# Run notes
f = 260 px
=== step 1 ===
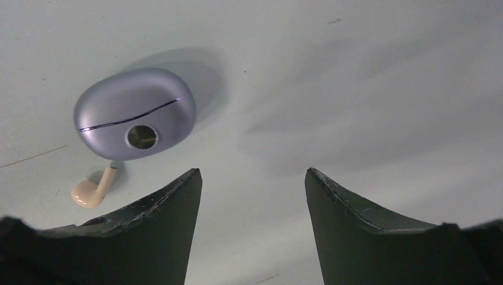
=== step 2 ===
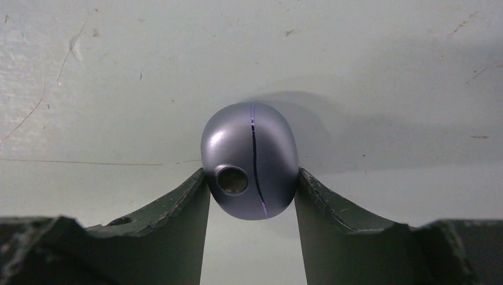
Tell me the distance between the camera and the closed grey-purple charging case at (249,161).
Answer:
about 120 mm
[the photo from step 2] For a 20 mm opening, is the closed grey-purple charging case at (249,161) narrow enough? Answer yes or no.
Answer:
no
